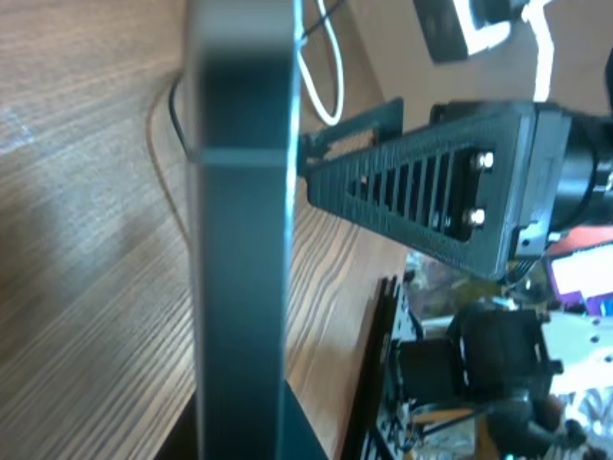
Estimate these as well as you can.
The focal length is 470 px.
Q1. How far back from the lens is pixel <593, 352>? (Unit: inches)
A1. 16.5 in.

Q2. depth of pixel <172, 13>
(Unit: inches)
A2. 13.2 in.

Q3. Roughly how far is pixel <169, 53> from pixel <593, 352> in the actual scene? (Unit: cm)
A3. 41.9 cm.

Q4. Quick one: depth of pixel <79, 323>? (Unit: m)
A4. 0.205 m.

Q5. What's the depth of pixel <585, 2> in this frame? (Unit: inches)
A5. 29.3 in.

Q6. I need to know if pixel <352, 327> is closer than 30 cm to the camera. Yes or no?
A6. No.

